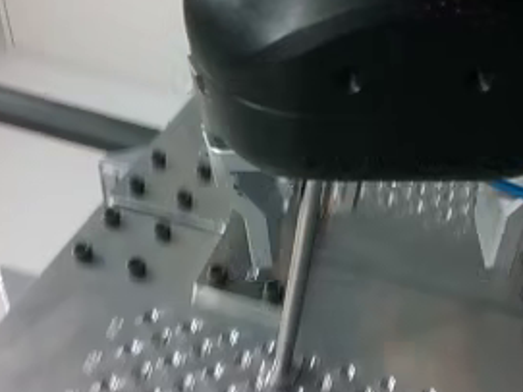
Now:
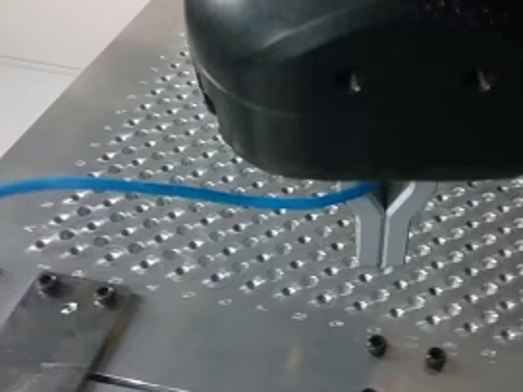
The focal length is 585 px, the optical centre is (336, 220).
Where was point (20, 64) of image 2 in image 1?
[73, 69]
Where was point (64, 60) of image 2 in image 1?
[117, 68]
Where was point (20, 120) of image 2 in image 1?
hidden
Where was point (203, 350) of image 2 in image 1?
[390, 246]
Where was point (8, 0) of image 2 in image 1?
[73, 8]
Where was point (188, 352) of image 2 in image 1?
[378, 246]
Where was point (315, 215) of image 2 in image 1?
hidden
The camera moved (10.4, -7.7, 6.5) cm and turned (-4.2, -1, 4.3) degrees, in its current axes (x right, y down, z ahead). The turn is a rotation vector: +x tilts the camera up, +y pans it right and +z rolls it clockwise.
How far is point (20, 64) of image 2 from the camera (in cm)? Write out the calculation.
Same point in image 1: (73, 69)
Lens distortion: small
Corrected for the turn = (73, 69) rotated by (4.2, 1, -4.3) degrees = (68, 44)
Parallax in x = 68 - 20 = 48 px
Pixels from centre = 68 - 336 = -268 px
Depth = (focal length · move right - pixels from centre · move ahead) / parallax = (585 · 10.4 - (-268) · 6.5) / 48 = (6084 - (-1742)) / 48 = 7826 / 48 = 163.0 cm
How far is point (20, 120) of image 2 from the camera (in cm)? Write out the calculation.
Same point in image 1: hidden, so can't triangulate
Depth by eye ≈ 149.6 cm
